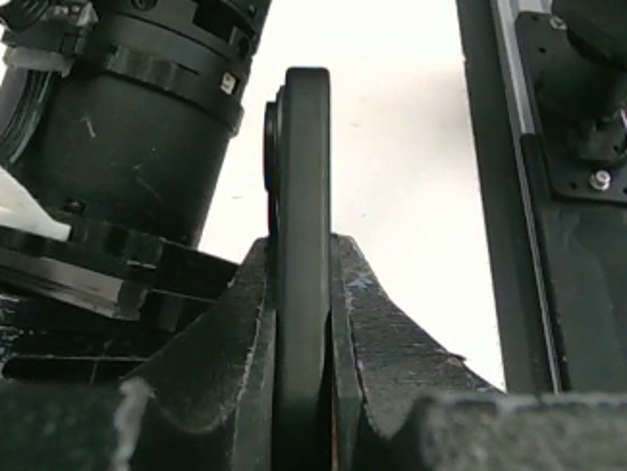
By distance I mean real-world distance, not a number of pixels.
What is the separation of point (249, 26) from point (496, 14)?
515 mm

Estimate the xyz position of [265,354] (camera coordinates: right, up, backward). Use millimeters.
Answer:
(-6, -14, -90)

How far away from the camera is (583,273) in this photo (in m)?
0.499

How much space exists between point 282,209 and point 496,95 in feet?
1.683

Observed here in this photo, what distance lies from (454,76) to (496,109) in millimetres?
43

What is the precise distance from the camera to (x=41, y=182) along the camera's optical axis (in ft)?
0.526

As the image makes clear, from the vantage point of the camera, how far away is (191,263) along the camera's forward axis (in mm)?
163

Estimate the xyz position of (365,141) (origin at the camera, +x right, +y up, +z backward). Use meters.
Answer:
(0.037, 0.068, -0.541)

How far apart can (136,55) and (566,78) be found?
1.509 feet

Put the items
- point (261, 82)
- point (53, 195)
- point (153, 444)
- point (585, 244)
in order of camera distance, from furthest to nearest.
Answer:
point (261, 82), point (585, 244), point (53, 195), point (153, 444)

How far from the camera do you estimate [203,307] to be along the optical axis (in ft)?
0.578

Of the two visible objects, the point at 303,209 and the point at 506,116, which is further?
the point at 506,116

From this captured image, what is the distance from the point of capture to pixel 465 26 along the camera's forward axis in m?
0.632

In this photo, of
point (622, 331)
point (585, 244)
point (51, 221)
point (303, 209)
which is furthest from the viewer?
point (585, 244)

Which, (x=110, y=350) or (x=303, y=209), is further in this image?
(x=110, y=350)

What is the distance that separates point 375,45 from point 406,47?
0.026 metres

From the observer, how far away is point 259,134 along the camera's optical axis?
53.3 centimetres

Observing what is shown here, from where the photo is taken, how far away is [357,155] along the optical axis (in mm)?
533

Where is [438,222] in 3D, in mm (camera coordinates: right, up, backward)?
(84, 9, -511)

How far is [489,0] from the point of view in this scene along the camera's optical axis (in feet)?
2.155

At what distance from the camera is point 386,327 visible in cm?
9.8

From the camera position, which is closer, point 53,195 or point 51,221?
point 51,221

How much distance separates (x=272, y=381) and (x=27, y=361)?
0.068 meters
